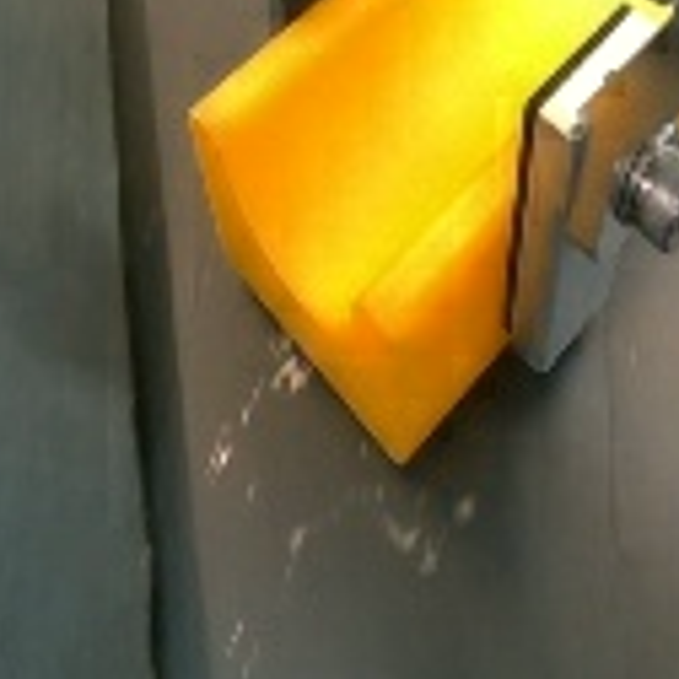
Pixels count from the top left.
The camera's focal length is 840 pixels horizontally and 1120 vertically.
Query: Can you tell how far pixel (277, 417) is from the camera?
1: 28.5cm 2: 113.7cm 3: 56.9cm 4: 14.3cm
Result: 4
Query: Depth reading at pixel (627, 665)?
1: 11.8cm 2: 6.1cm 3: 44.8cm 4: 23.0cm
Result: 1
Query: Pixel (61, 304) — depth?
1: 13.4cm 2: 23.5cm 3: 7.7cm
Result: 1
Query: Measure the straight-line distance from pixel (99, 358) to pixel (396, 579).
1: 8.1cm 2: 5.3cm 3: 12.5cm 4: 19.1cm
Result: 2
Query: How far away from the viewer does pixel (336, 277) sit?
1: 18.4cm 2: 12.3cm
Result: 2
